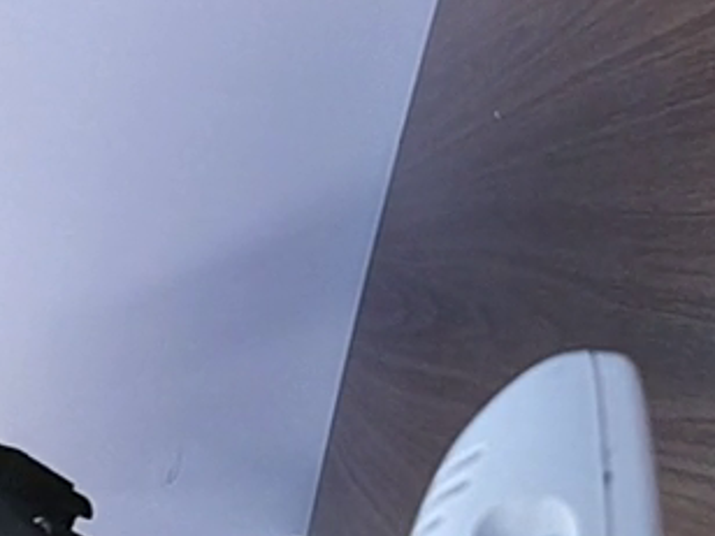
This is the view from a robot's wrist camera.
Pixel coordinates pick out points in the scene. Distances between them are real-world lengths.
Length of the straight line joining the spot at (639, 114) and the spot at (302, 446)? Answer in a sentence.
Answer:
I'd say 593 mm.
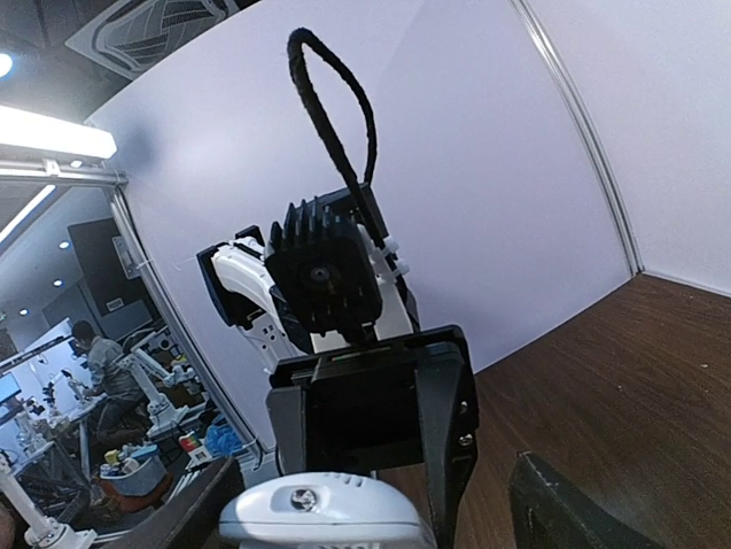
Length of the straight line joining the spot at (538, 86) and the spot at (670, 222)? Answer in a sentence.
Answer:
I'd say 417 mm.
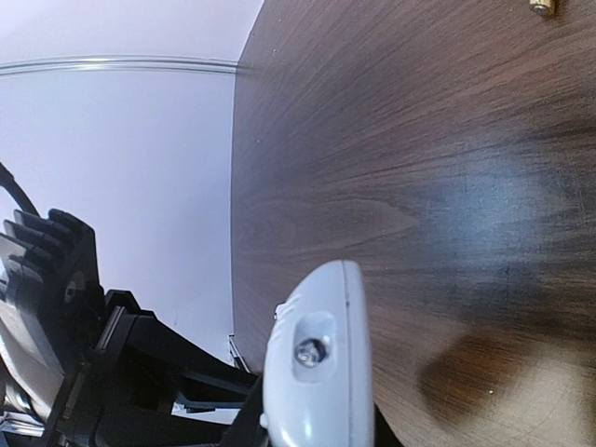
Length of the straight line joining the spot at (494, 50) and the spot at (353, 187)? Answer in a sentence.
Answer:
I'd say 131 mm.
